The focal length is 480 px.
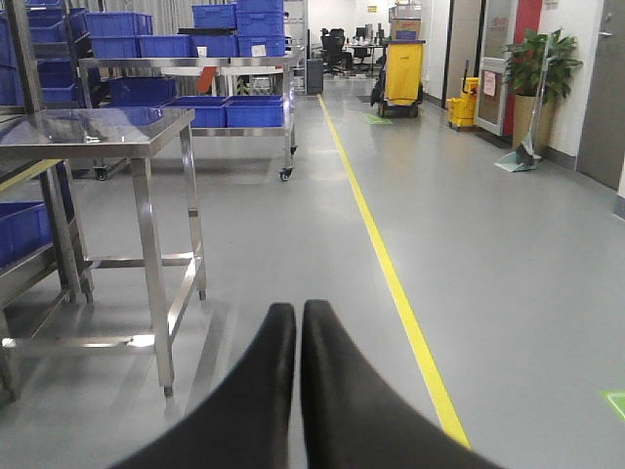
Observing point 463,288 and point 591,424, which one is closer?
point 591,424

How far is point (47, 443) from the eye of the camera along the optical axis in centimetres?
129.9

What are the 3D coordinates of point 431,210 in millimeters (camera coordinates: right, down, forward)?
(778, -22, 2968)

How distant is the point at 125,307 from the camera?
6.316 feet

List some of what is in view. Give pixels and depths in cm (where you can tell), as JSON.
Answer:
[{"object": "yellow cart", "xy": [402, 83]}, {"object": "potted plant", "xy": [543, 67], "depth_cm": 364.7}, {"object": "deep-blue bin", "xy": [20, 229], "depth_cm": 178.6}]

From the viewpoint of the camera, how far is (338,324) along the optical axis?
0.332 feet

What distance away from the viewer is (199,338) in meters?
1.74

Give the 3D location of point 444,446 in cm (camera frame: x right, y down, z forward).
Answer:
(1.8, 3.0, 6.4)

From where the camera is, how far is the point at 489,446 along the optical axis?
4.173 ft

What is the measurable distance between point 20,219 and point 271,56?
2163 mm

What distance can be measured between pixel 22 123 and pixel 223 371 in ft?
3.22

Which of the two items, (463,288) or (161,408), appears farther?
(463,288)

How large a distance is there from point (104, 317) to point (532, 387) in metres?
1.51

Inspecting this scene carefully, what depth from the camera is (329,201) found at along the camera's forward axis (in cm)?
311.8

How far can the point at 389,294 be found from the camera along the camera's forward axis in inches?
79.28

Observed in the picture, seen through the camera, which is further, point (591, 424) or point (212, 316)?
point (212, 316)

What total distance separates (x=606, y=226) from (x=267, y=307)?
78.18 inches

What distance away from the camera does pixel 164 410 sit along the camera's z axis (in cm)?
140.5
